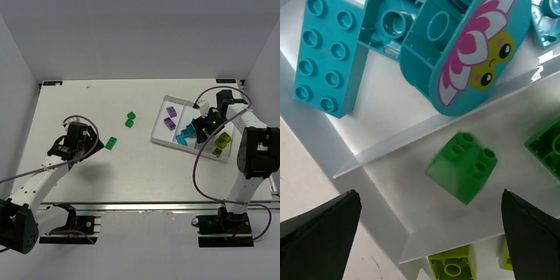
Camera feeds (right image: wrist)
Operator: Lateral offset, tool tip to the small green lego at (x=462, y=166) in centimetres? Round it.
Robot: Right by 2 cm.
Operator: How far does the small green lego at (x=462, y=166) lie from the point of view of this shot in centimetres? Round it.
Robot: ~15 cm.
